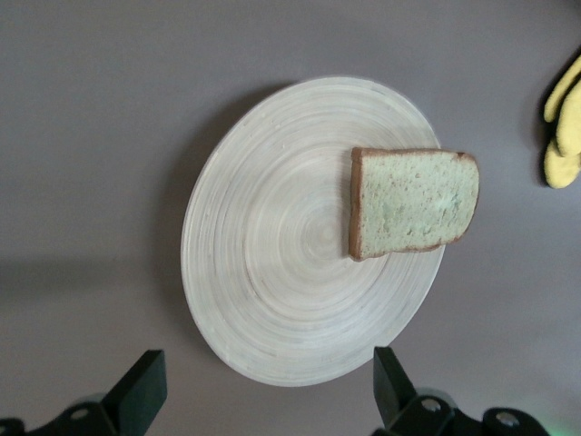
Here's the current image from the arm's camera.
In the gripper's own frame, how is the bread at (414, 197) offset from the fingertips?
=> 13.6 cm right, 7.0 cm up, 20.7 cm forward
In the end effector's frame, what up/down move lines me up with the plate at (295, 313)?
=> 5.2 cm down
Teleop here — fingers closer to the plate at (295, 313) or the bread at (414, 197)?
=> plate
